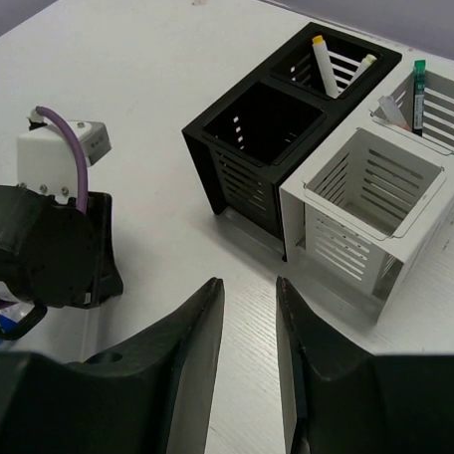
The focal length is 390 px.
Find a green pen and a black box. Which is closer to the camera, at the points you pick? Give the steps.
Green pen: at (419, 66), depth ≈ 33.9 cm
Black box: at (251, 138), depth ≈ 40.0 cm
Depths: 33.9 < 40.0
Answer: green pen
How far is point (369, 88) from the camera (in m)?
0.345
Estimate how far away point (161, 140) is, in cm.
51.9
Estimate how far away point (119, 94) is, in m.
0.579
